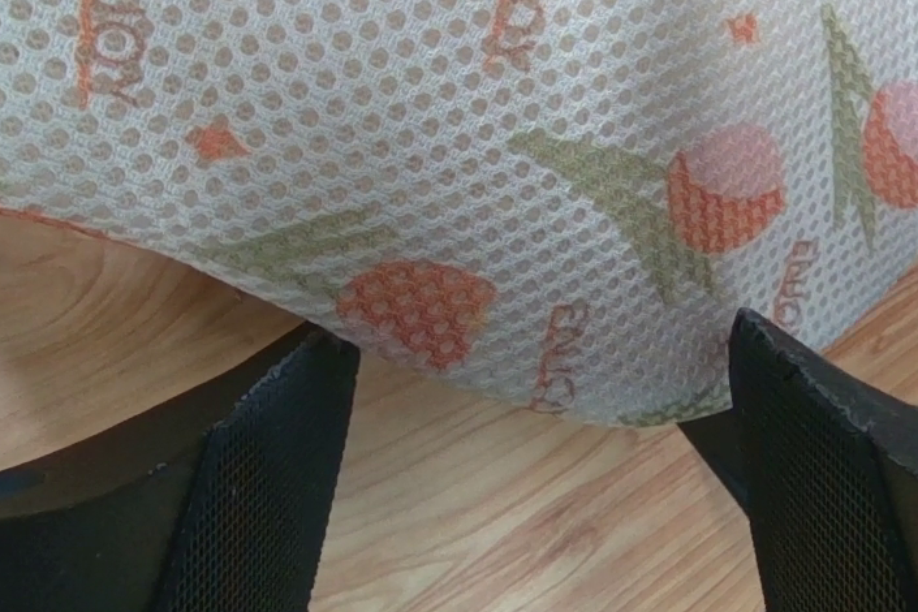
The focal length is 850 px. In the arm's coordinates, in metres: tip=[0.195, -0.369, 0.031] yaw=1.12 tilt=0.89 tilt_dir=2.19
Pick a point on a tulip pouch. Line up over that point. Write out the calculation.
Tulip pouch: at (507, 39)
Going straight down, the gripper lands at: (539, 329)
Error right in the picture ≈ -0.023 m
Error up in the picture ≈ 0.047 m
Picture right, in the arm's axes = (cos(yaw), sin(yaw)) = (cos(1.12), sin(1.12)) = (0.436, 0.900)
Picture up, in the arm's axes = (-sin(yaw), cos(yaw)) = (-0.900, 0.436)
Move = error right × picture right + error up × picture up = -0.023 × (0.436, 0.900) + 0.047 × (-0.900, 0.436) = (-0.052, 0.000) m
New position = tip + move = (0.195, -0.369) + (-0.052, 0.000) = (0.143, -0.369) m
Distance to move = √((-0.052)² + 0.000²) = 0.052 m
Lined up to begin with (within 0.02 m)? 0.052 ≥ 0.02, so no
